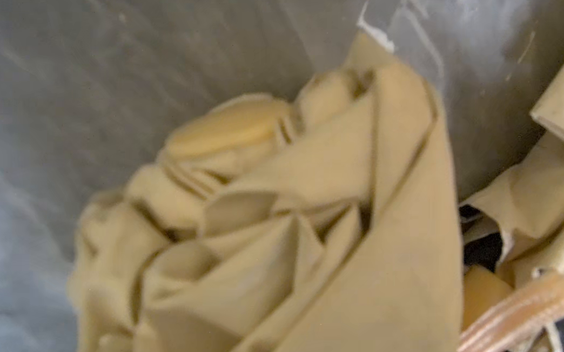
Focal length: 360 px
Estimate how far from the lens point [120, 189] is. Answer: 7.9 centimetres
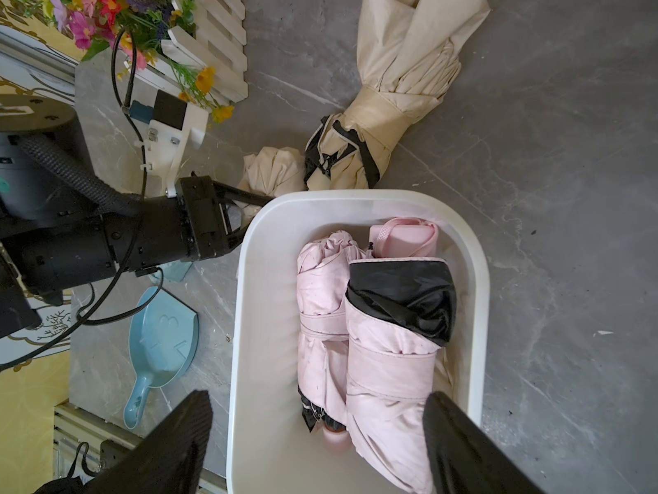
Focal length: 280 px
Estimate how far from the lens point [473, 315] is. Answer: 15.0 centimetres
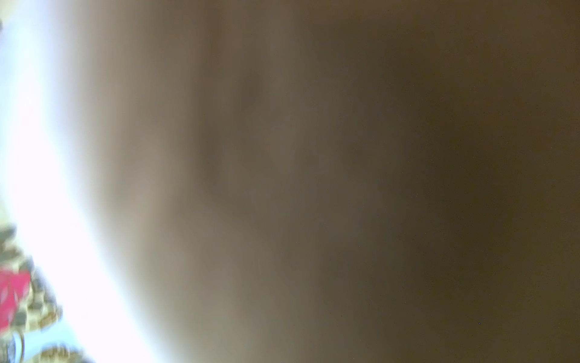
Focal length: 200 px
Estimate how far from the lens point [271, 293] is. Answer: 2.9 centimetres
